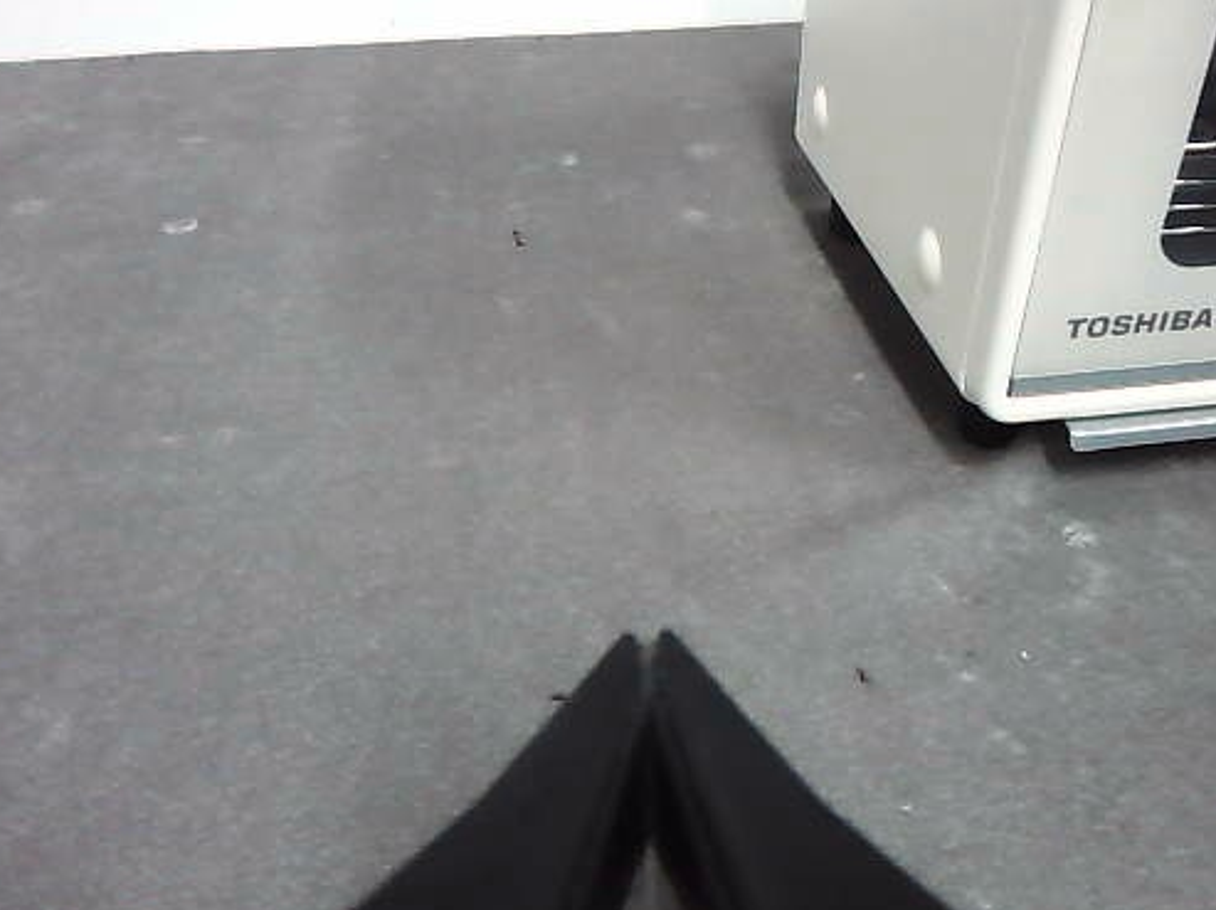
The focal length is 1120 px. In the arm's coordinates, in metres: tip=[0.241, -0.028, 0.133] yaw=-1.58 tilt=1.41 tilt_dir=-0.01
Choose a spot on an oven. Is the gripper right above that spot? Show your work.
Oven: at (1076, 97)
Spot straight below the gripper: below the picture
Offset right in the picture ≈ 0.101 m
Offset up in the picture ≈ 0.175 m
Picture right, in the arm's axes = (cos(yaw), sin(yaw)) = (cos(-1.58), sin(-1.58)) = (-0.009, -1.000)
Picture up, in the arm's axes = (-sin(yaw), cos(yaw)) = (1.000, -0.009)
Move = offset right × picture right + offset up × picture up = 0.101 × (-0.009, -1.000) + 0.175 × (1.000, -0.009) = (0.174, -0.103) m
New position = tip + move = (0.241, -0.028) + (0.174, -0.103) = (0.415, -0.131) m
Length of the move = √(0.174² + (-0.103)²) = 0.202 m
Lined up (within 0.02 m)? 0.202 ≥ 0.02, so no
